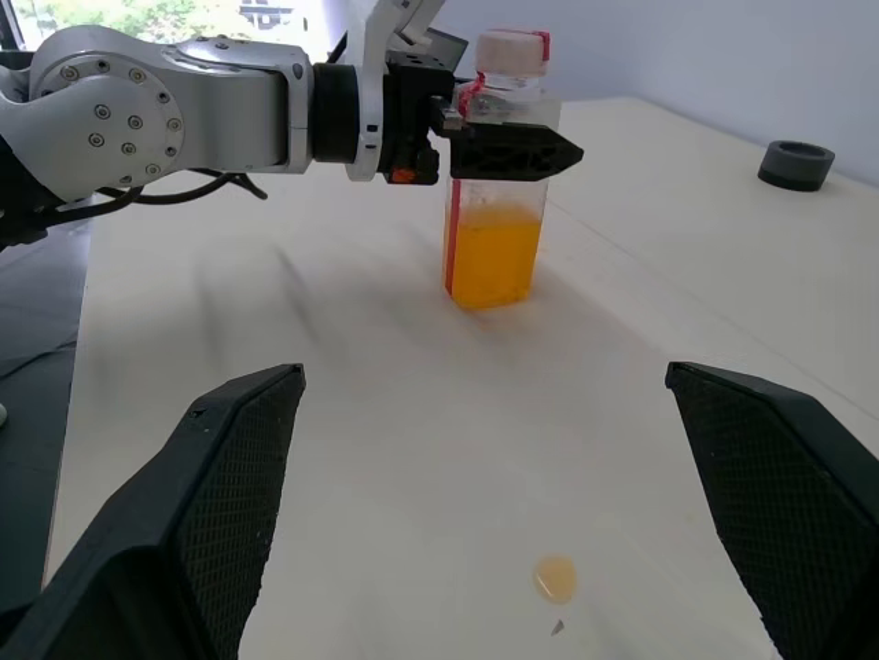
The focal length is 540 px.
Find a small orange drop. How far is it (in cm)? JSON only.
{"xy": [555, 578], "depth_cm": 20.1}
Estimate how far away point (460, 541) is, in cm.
21.2
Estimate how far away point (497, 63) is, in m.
0.261
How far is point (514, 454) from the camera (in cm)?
24.9
